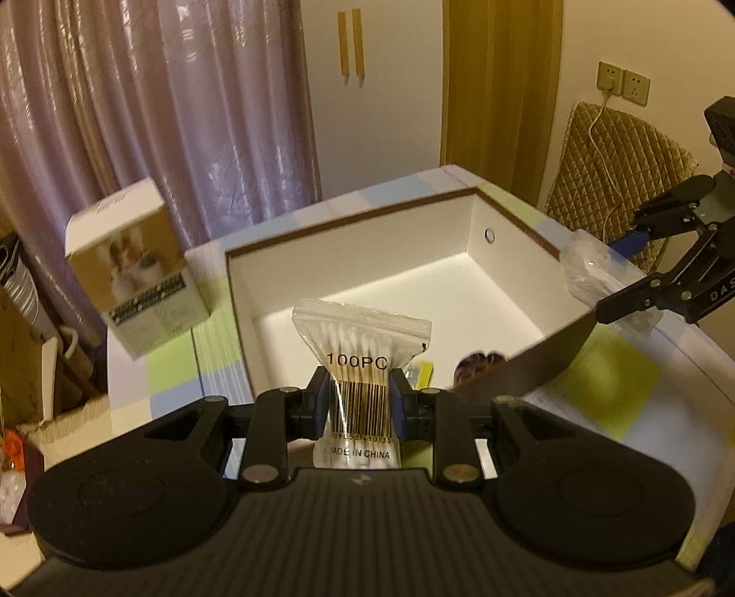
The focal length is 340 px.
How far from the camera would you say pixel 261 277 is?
39.8 cm

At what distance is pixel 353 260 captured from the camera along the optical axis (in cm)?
43.6

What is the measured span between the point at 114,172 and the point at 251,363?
4.017 ft

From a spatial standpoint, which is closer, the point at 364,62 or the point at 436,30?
the point at 436,30

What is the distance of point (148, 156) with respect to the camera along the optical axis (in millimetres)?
1064

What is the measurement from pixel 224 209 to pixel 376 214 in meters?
1.216

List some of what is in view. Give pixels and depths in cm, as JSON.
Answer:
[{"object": "case", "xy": [593, 271], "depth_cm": 20.1}, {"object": "checked tablecloth", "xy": [169, 368], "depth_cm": 38.1}, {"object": "brown box", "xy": [345, 224], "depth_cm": 39.7}]

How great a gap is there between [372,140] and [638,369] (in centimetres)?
93.5

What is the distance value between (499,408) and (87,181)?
144.3 cm

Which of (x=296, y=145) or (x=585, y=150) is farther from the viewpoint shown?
(x=296, y=145)

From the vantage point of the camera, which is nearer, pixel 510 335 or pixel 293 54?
pixel 510 335

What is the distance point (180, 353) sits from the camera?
397 millimetres

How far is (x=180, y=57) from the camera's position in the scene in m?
0.900

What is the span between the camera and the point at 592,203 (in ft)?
2.697

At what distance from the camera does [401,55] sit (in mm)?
693

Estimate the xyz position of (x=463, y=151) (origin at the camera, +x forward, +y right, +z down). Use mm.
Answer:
(772, 254, -347)

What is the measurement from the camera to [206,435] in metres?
0.070

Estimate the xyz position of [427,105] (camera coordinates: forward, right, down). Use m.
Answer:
(0.714, 0.156, -0.441)
